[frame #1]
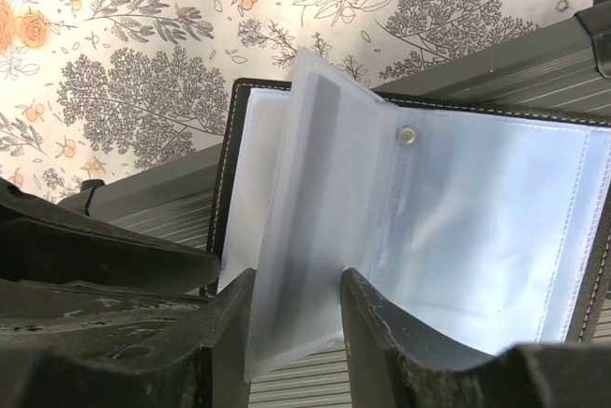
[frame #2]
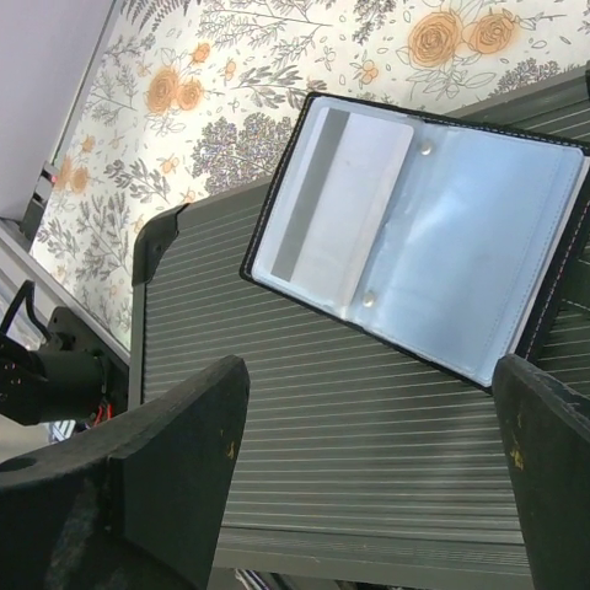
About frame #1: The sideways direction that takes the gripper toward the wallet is right.
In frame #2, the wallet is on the right.
